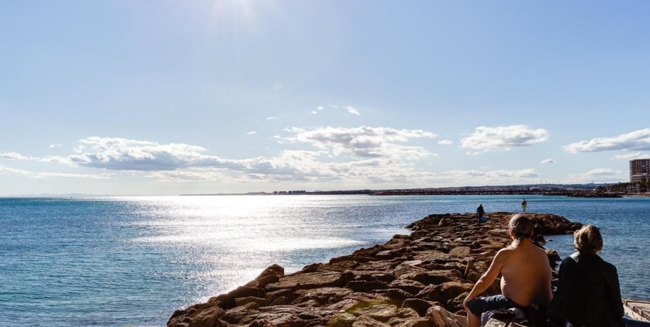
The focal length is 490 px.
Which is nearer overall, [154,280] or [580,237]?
[580,237]

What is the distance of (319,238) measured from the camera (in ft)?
135

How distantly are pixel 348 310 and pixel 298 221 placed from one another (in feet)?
193

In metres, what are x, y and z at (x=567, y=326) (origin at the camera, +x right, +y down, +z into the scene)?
(2.23, 1.50, 4.59)

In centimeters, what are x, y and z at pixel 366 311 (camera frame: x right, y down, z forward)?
(86, 309, 1031)

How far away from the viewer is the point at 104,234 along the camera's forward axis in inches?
1900

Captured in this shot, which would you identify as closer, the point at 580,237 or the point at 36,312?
the point at 580,237

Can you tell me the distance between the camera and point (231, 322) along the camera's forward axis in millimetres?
11078

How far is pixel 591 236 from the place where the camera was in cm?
452

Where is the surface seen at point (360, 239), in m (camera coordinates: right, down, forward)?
(2.81, 6.12, 39.52)

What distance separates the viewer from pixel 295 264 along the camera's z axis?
26048mm

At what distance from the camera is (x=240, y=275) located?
23335mm

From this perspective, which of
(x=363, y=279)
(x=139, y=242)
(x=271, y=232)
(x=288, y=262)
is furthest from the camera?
(x=271, y=232)

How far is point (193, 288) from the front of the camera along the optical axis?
794 inches

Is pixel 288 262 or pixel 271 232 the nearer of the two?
pixel 288 262

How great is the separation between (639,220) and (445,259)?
45.7m

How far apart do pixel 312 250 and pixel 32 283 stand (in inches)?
637

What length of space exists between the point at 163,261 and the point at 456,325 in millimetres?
23674

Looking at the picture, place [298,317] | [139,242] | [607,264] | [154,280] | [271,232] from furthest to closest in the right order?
1. [271,232]
2. [139,242]
3. [154,280]
4. [298,317]
5. [607,264]

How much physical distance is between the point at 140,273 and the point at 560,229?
33.9 metres

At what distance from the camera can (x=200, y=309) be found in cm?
1351

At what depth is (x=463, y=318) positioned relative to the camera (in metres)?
8.45

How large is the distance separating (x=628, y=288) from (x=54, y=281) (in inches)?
894
